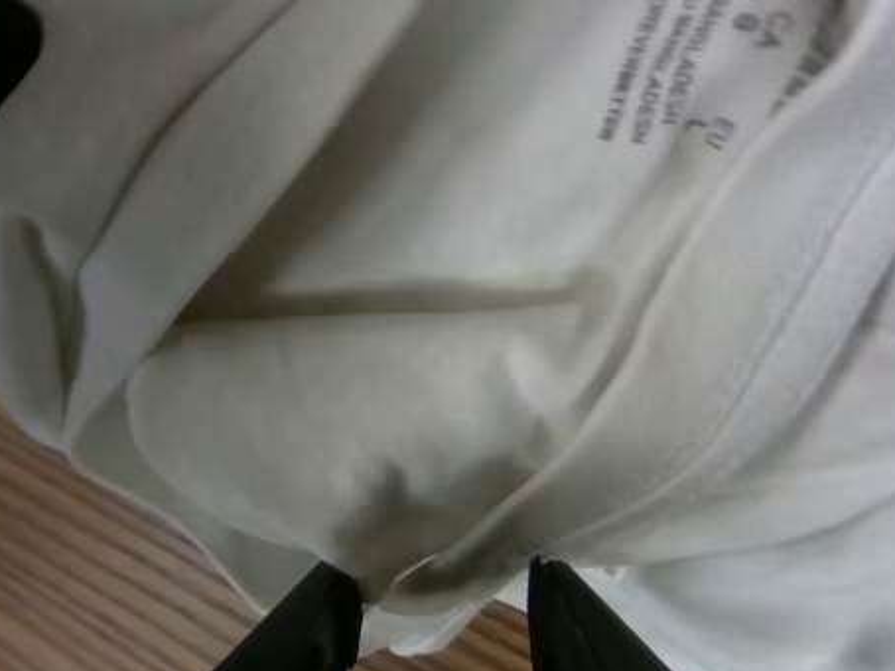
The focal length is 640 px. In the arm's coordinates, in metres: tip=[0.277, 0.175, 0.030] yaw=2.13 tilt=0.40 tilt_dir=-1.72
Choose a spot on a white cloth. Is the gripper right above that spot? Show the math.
White cloth: pixel (470, 285)
Spot straight below the gripper: (446, 580)
Offset right in the picture ≈ 0.004 m
Offset up in the picture ≈ 0.046 m
Picture right, in the arm's axes = (cos(yaw), sin(yaw)) = (cos(2.13), sin(2.13)) = (-0.531, 0.848)
Picture up, in the arm's axes = (-sin(yaw), cos(yaw)) = (-0.848, -0.531)
Move = offset right * picture right + offset up * picture up = 0.004 * (-0.531, 0.848) + 0.046 * (-0.848, -0.531) = (-0.041, -0.021) m
Target = tip + move = (0.277, 0.175) + (-0.041, -0.021) = (0.236, 0.154) m
Length of the move = sqrt((-0.041)^2 + (-0.021)^2) = 0.046 m
Lined up (within 0.02 m)? 0.046 >= 0.02, so no
